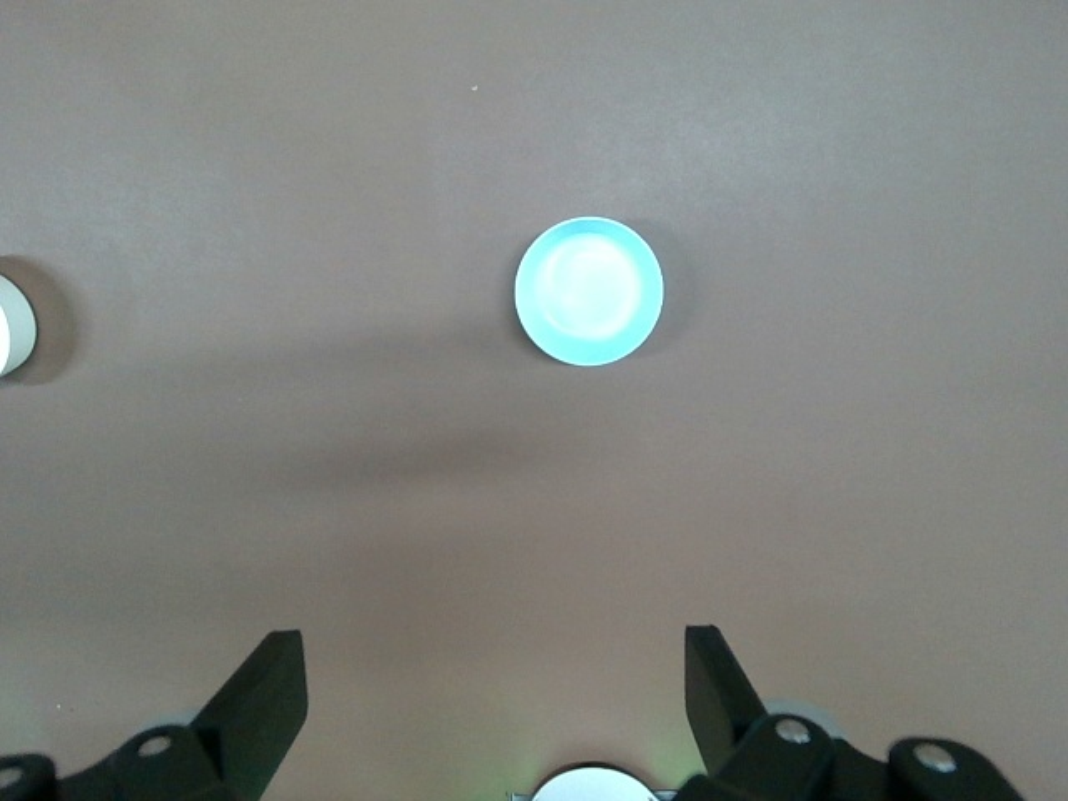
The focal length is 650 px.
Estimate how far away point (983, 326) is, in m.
0.550
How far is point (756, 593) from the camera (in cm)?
63.2
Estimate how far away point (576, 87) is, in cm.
52.1
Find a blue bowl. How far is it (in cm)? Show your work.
Position in the image: (588, 279)
Endpoints: (516, 291), (663, 291)
Apparent size = 663 - 516 = 147 px
True size ≈ 12.4 cm
Depth = focal length × true size / apparent size = 650 × 12.4 / 147 = 54.8 cm
